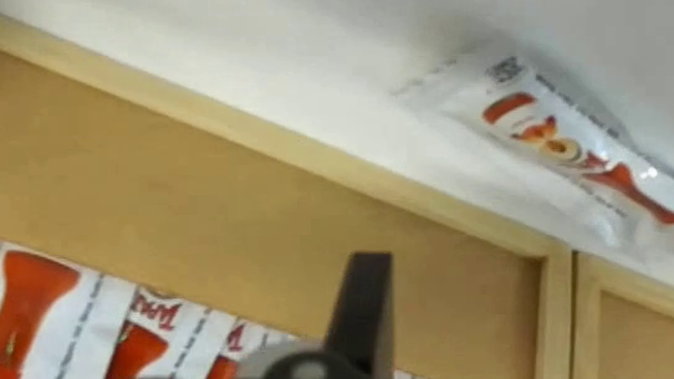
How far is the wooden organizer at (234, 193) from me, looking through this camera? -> 21.5 cm.
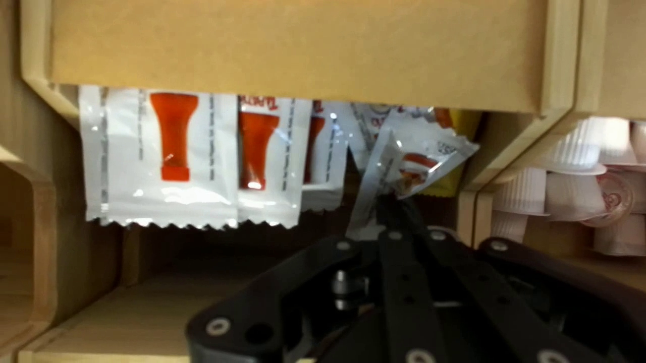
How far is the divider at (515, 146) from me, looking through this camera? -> 13.5 cm.
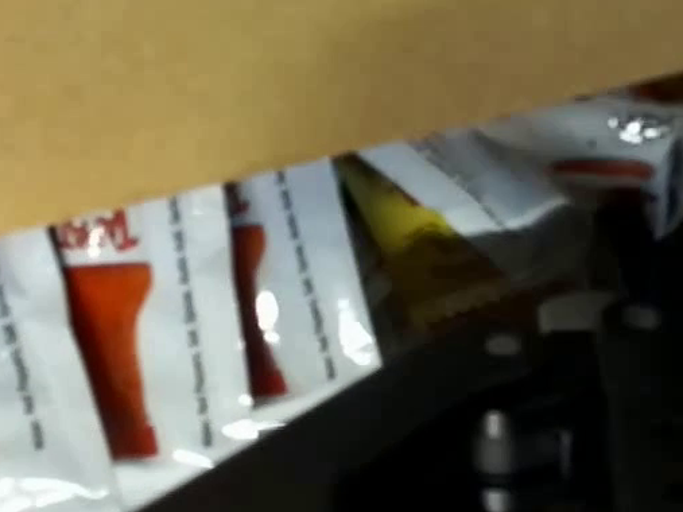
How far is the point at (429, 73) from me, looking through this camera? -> 11.2 cm.
